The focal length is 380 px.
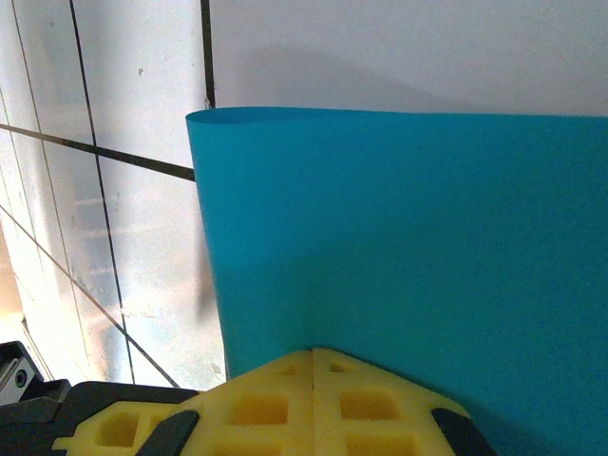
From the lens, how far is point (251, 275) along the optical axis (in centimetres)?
9.4

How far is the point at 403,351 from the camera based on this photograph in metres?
0.073

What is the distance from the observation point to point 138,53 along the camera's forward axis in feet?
0.407

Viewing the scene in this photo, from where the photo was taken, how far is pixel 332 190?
7.1 centimetres

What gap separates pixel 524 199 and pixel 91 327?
0.932ft

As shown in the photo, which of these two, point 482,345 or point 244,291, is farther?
point 244,291

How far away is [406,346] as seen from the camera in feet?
0.236

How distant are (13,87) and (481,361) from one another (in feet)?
1.084

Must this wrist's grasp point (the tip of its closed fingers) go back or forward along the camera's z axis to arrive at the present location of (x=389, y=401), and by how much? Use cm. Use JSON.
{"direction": "back", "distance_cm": 2.4}

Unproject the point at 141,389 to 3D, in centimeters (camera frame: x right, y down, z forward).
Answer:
(-5.1, 4.9, 11.6)

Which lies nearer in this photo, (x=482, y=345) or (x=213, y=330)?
(x=482, y=345)

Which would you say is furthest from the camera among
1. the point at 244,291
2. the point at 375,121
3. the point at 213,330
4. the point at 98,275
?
the point at 98,275

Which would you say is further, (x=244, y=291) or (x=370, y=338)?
(x=244, y=291)

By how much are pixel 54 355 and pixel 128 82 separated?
0.415 meters

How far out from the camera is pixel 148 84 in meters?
0.124

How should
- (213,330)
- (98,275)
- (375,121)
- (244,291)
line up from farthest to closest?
(98,275) → (213,330) → (244,291) → (375,121)

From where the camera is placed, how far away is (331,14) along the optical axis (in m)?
0.069

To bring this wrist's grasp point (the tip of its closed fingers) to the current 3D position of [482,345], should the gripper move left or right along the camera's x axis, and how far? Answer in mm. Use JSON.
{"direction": "right", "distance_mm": 28}

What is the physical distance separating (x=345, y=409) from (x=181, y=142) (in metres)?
0.090

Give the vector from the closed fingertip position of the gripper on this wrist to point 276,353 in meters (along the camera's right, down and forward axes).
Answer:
(-0.009, -0.003, 0.005)

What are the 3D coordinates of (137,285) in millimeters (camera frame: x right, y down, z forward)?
(-78, 25, 176)

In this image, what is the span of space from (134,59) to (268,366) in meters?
0.111

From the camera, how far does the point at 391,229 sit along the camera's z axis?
0.218 ft

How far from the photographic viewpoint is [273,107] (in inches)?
3.29

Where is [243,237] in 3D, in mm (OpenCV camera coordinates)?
(-14, 1, 91)

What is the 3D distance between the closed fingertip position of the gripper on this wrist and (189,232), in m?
0.063

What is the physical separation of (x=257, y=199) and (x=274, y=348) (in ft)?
0.132
